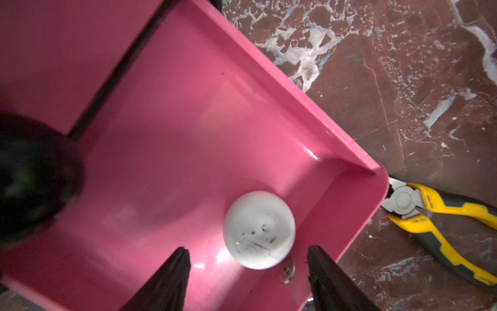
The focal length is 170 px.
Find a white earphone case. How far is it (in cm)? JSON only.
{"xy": [259, 230], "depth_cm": 11.1}
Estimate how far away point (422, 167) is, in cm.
14.7
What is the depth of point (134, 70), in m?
0.116
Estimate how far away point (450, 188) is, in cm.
14.9
